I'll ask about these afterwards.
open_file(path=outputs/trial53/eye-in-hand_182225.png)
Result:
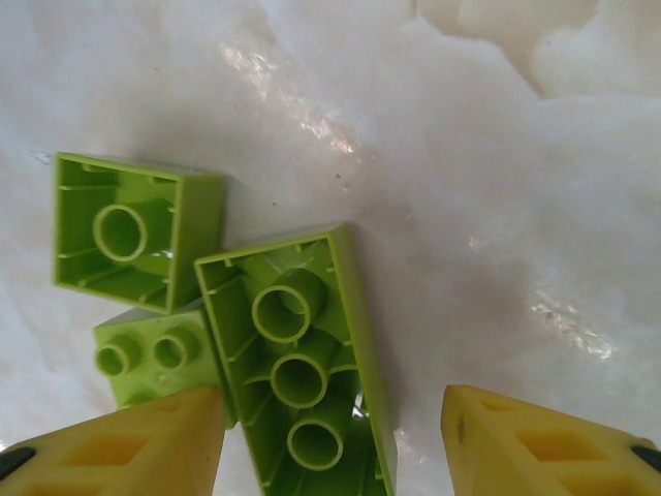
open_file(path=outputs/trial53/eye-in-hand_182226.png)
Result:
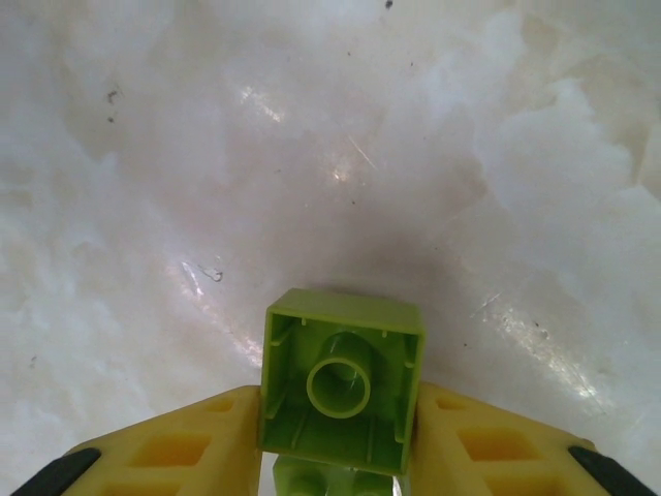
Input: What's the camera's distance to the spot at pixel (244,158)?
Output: 11cm
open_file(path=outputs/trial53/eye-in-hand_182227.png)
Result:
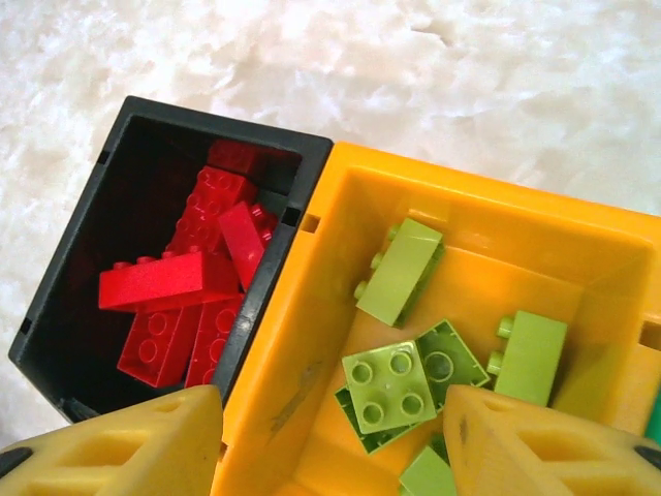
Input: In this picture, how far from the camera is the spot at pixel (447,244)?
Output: 21cm
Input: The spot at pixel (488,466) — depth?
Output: 7cm
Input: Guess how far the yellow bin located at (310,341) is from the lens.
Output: 17cm
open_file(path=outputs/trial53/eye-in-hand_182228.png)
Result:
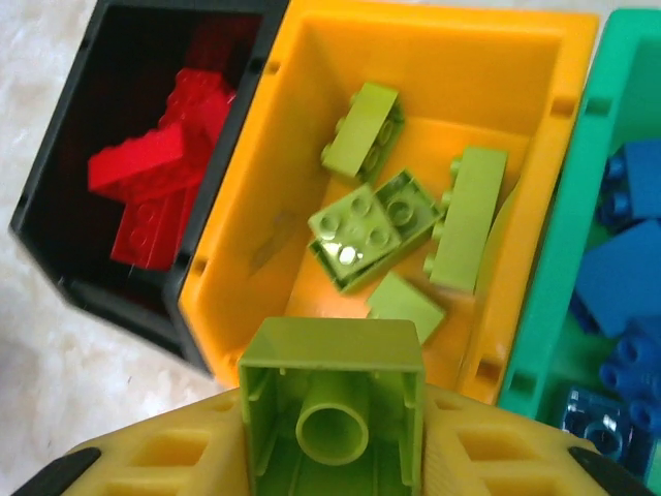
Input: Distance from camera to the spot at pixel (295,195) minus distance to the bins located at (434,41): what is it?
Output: 5cm
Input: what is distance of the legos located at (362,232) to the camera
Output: 18cm
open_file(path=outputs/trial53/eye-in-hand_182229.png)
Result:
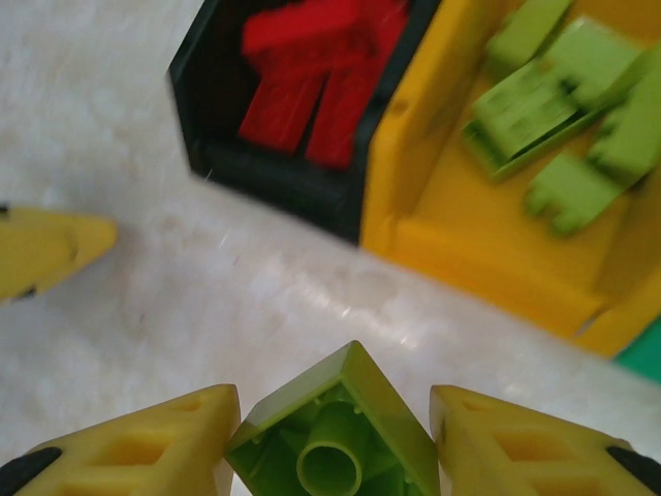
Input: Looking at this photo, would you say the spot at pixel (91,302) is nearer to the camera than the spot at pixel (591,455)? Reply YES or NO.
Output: NO
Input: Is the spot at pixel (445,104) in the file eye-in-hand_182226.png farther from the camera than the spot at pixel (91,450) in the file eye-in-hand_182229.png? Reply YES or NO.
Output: YES
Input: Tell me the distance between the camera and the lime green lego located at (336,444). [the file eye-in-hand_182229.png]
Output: 8cm
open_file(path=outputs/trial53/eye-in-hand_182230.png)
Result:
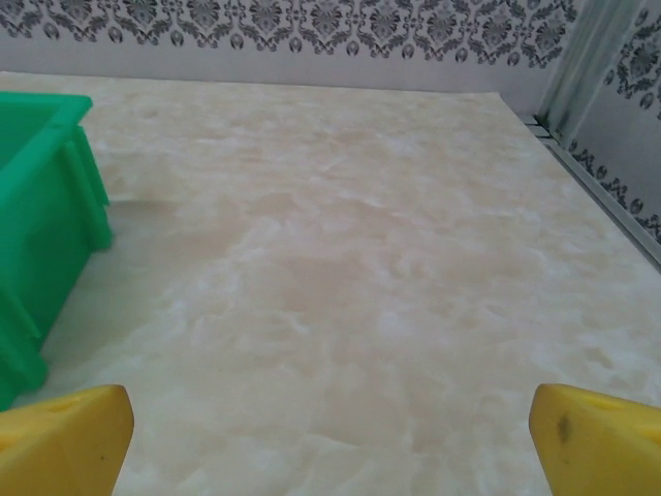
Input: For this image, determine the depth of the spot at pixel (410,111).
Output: 42cm
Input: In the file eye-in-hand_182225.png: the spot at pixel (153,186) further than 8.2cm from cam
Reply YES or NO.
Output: YES
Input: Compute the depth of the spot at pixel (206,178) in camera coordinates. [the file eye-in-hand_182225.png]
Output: 10cm
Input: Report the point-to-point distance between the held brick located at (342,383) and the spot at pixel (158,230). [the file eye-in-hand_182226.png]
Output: 7cm
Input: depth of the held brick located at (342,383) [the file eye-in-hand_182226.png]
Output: 9cm
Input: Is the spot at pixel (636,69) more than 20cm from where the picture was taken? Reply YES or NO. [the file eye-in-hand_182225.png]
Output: NO
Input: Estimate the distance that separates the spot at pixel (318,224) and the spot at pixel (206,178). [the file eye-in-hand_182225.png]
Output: 3cm
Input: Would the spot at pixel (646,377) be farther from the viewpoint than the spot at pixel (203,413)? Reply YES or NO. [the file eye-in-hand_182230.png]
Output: YES
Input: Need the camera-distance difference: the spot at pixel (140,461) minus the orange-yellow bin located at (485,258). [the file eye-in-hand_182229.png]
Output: -10cm
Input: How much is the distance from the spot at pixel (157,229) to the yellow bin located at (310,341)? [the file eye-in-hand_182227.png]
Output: 12cm
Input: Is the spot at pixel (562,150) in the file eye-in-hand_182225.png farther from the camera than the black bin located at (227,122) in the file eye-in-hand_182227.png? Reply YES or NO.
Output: NO
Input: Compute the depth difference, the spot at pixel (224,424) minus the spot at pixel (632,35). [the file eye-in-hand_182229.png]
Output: -13cm
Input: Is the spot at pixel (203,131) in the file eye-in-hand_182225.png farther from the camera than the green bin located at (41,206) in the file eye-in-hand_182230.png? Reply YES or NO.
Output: NO
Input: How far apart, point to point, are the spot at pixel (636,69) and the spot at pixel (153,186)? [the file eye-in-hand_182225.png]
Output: 11cm
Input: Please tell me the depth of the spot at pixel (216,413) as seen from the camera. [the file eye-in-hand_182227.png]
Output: 9cm
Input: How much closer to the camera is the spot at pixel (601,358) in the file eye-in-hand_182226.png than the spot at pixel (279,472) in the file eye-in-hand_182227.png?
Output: 9cm
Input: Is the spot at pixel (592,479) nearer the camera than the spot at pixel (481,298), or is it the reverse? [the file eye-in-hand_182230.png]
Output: the spot at pixel (592,479)
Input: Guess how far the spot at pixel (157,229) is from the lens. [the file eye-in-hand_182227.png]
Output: 23cm
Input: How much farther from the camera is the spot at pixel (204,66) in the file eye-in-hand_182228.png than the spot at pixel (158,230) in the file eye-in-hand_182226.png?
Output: 13cm
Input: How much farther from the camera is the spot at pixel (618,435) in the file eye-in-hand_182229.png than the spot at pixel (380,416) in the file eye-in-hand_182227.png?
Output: 3cm
